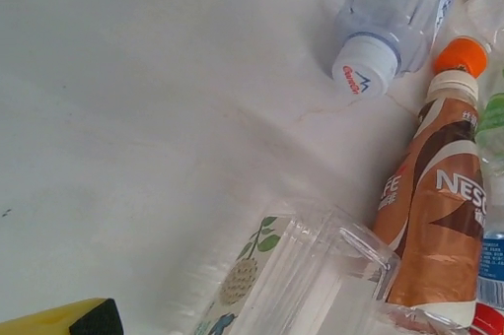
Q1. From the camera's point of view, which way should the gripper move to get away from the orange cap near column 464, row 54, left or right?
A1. left

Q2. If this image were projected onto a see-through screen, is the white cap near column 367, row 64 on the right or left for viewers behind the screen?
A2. left

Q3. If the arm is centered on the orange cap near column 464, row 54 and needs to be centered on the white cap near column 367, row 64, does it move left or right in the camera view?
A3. left

